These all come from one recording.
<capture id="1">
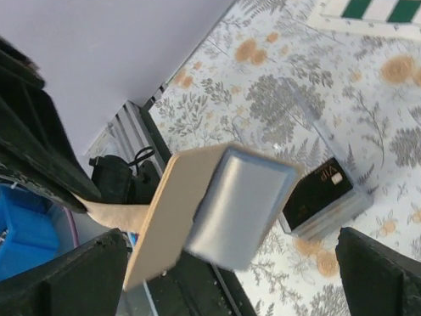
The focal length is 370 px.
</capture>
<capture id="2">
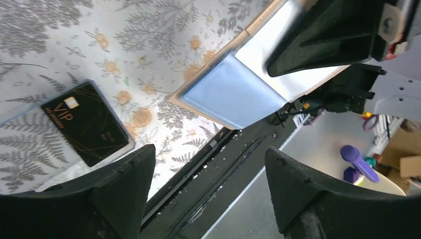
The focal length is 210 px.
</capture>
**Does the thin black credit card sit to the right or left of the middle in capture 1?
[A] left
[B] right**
B

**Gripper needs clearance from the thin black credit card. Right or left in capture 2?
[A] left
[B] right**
B

